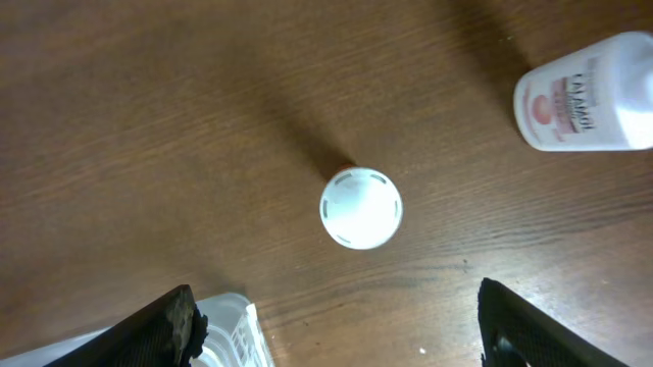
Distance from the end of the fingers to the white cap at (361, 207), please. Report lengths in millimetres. That's about 52 millimetres.
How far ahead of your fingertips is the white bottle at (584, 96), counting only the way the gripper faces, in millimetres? About 121 millimetres.
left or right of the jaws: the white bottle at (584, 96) Pretty sure it's right.
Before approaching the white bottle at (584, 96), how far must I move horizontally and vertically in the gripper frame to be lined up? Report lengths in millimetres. Move the gripper 149 millimetres to the right and 38 millimetres up.
